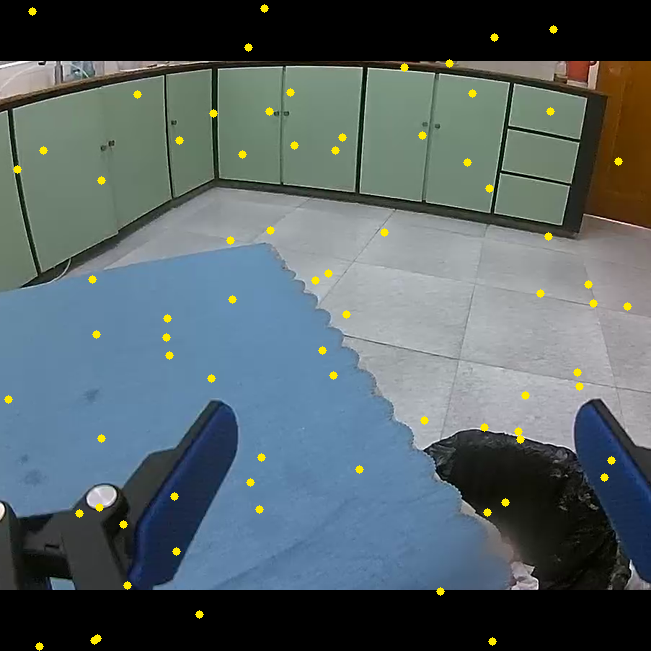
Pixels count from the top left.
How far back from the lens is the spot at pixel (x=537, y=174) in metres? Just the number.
1.86
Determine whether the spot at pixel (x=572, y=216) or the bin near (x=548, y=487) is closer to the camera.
bin near (x=548, y=487)
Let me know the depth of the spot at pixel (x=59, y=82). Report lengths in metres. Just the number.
1.67
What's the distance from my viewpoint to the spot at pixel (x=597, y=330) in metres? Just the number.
1.31
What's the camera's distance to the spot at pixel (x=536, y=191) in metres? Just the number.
1.91
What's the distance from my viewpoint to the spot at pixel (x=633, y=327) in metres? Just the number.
1.32
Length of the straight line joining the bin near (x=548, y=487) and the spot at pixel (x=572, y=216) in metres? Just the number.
1.77
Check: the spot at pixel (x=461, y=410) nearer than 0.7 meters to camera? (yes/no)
No.
